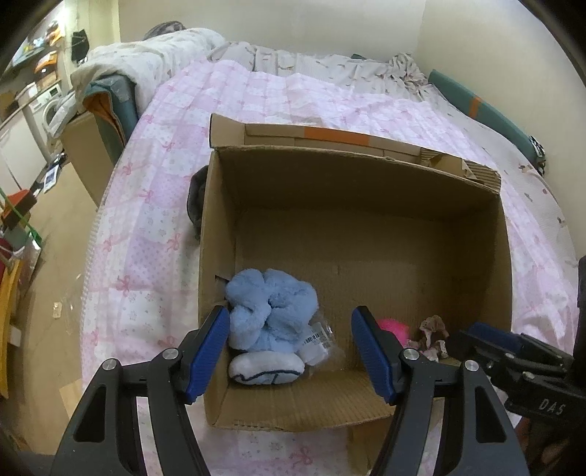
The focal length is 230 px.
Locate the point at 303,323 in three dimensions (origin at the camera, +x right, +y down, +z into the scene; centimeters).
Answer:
(1.1, 6.2, 18.4)

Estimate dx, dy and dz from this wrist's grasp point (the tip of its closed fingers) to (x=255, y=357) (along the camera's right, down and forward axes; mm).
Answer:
(-28, 53, 36)

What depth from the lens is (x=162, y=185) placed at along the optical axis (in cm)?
29.1

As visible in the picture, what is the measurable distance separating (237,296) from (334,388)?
0.377ft

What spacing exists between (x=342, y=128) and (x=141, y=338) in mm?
507

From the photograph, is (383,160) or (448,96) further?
(448,96)

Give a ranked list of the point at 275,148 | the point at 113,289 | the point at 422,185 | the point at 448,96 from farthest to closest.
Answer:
1. the point at 448,96
2. the point at 113,289
3. the point at 422,185
4. the point at 275,148

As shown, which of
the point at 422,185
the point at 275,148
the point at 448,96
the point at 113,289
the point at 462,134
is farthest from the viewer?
the point at 448,96

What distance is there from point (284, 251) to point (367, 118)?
19.06 inches

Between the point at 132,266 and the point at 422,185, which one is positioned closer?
the point at 422,185

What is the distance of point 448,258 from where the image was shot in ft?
0.80

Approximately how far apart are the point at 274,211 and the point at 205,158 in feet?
0.71

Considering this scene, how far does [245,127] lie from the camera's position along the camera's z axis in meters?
0.28

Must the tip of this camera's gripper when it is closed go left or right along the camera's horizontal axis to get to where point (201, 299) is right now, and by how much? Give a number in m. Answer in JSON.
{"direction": "left", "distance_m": 0.048}

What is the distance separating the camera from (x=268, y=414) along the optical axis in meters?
0.12

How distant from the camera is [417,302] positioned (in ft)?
0.75

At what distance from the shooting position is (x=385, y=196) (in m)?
0.20

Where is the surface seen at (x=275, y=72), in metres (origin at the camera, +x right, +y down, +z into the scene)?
(-0.055, -0.662, 0.653)

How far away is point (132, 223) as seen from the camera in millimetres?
240

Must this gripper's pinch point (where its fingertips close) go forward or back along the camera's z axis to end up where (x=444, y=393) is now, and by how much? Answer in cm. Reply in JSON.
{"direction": "back", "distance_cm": 7.5}

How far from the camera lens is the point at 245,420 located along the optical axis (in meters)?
0.11

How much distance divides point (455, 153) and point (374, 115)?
0.26 metres

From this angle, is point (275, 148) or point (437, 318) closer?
point (275, 148)

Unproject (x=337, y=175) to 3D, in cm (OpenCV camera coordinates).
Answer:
(3.7, -5.8, 16.8)

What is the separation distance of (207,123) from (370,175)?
37.9 cm

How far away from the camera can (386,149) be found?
30.4 centimetres

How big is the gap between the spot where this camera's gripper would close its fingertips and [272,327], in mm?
63
